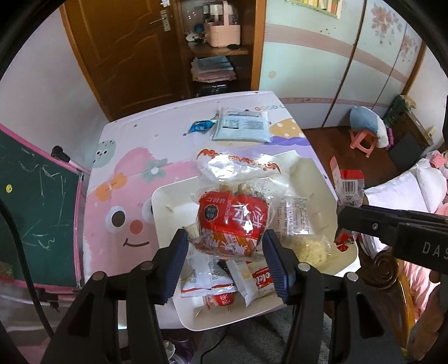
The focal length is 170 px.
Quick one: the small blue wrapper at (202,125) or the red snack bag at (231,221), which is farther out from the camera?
the small blue wrapper

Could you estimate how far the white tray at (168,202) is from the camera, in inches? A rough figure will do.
13 inches

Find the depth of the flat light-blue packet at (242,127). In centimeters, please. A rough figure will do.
44 centimeters

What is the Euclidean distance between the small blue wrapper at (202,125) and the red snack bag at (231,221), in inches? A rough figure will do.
16 inches

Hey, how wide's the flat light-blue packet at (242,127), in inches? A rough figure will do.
6 inches

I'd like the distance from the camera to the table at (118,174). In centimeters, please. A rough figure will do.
42 centimeters

